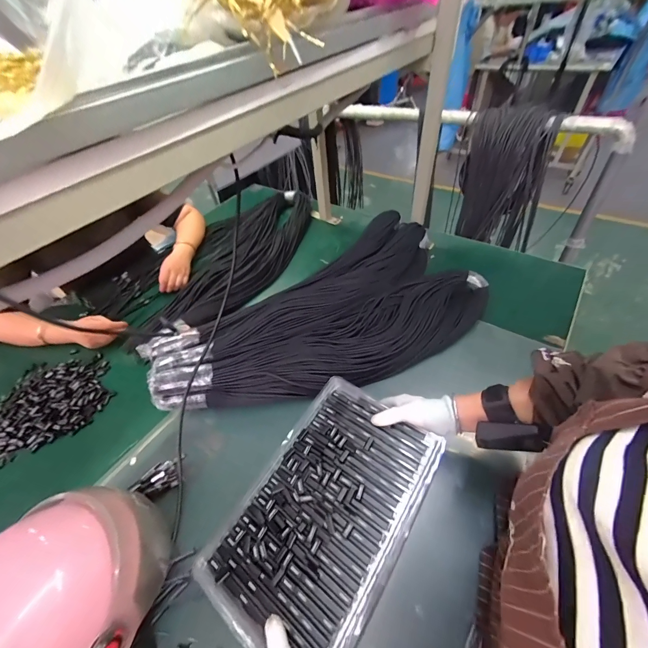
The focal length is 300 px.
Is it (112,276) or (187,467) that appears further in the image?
(112,276)

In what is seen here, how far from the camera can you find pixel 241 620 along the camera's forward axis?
35.4cm

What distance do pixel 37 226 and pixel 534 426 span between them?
547 mm

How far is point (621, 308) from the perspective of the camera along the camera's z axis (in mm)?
1736

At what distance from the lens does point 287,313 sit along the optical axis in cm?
66.8

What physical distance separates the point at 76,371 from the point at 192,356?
319 mm

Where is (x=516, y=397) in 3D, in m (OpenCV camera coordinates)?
(0.254, 0.096, 0.399)

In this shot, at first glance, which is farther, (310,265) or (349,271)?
(310,265)

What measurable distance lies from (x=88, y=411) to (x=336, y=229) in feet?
2.701

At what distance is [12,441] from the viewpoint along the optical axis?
60.1 centimetres

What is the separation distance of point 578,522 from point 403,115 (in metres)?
1.102

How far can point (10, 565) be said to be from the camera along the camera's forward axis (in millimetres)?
370

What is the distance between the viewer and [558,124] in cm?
77.0

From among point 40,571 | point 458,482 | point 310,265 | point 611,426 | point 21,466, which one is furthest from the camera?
point 310,265

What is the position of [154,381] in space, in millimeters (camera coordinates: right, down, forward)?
(-321, 110, 574)

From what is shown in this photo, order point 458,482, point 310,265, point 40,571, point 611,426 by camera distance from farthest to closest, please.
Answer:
1. point 310,265
2. point 458,482
3. point 40,571
4. point 611,426

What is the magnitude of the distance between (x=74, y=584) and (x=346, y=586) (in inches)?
12.89

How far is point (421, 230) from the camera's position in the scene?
79.4cm

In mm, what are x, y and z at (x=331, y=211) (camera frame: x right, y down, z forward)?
(25, -386, 1040)

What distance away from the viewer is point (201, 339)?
0.651m

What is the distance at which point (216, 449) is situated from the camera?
0.552 m

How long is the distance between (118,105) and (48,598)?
53.3 cm

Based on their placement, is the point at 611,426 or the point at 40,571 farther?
the point at 40,571
